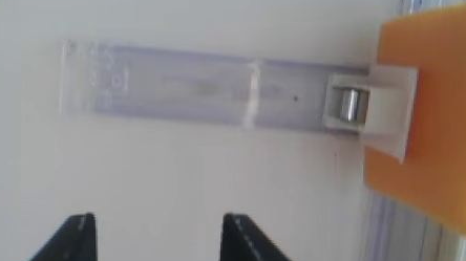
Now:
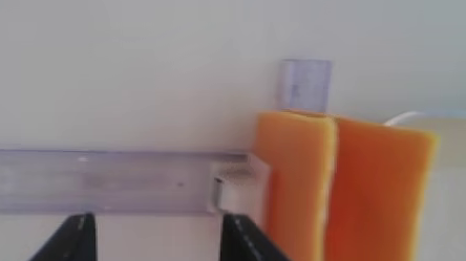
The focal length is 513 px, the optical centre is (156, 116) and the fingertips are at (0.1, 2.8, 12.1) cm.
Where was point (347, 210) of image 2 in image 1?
out of view
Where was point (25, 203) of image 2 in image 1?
[139, 106]
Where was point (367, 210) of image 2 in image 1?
out of view
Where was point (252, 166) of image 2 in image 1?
[381, 76]
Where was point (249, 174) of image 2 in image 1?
[378, 84]
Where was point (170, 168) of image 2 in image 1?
[285, 79]
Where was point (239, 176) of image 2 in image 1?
[371, 84]
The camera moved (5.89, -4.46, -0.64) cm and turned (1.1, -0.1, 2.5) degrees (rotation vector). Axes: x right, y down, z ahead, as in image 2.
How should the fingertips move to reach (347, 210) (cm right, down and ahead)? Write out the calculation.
Same point in image 1: out of view, so can't triangulate
Estimated depth ≈ 21.1 cm
Right of the camera = (x − centre x) × depth / focal length = (347 − 156) × 21.1 / 513 = 7.9 cm
Down from the camera = (y − centre y) × depth / focal length = (210 − 116) × 21.1 / 513 = 3.9 cm
Offset = (right, down, depth) − fingertips = (7.9, 3.9, 21.1) − (0.1, 2.8, 12.1) = (7.8, 1.1, 9.0) cm
Is that point where the fingertips would close? no
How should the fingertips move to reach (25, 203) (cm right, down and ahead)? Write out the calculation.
Same point in image 1: (139, 106)
Lens distortion: small
With the camera's turn undone = (139, 106) rotated by (-1.1, 0.1, -2.5) degrees = (140, 117)
Parallax in x = 140 − 25 = 115 px
Pixels from centre = 140 − 156 = -16 px
Depth = (focal length × move right − pixels from centre × move ahead) / parallax = (513 × 5.89 − (-16) × (-0.64)) / 115 = (3021.57 − 10.24) / 115 = 3011.33 / 115 = 26.2 cm
Right of the camera = (x − centre x) × depth / focal length = (25 − 156) × 26.2 / 513 = -6.7 cm
Down from the camera = (y − centre y) × depth / focal length = (203 − 116) × 26.2 / 513 = 4.4 cm
Offset = (right, down, depth) − fingertips = (-6.7, 4.4, 26.2) − (0.1, 2.8, 12.1) = (-6.8, 1.6, 14.1) cm
Is that point where the fingertips would close? no
